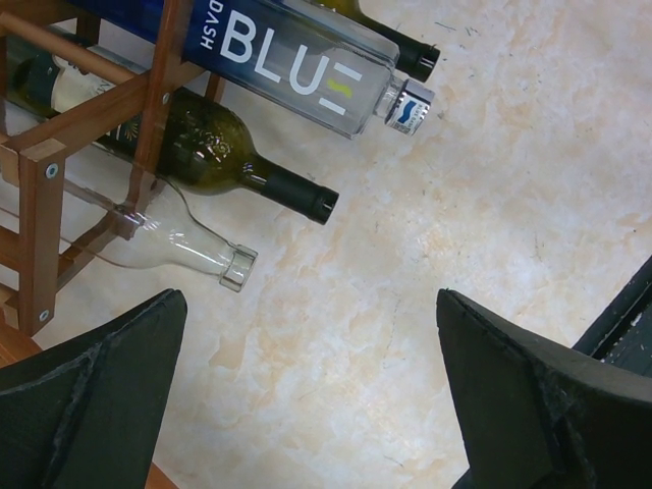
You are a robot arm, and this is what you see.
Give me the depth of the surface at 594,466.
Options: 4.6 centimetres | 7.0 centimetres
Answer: 7.0 centimetres
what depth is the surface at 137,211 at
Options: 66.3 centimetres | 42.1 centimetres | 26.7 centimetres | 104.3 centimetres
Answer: 26.7 centimetres
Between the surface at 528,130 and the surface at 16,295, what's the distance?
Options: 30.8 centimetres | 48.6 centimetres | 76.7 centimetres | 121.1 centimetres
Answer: 48.6 centimetres
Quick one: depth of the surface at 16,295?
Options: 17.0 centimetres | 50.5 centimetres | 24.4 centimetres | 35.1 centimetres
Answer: 24.4 centimetres
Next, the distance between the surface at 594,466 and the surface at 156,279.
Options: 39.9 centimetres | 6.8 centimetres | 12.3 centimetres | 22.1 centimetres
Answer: 39.9 centimetres
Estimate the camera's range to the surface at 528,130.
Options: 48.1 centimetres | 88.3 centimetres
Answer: 48.1 centimetres
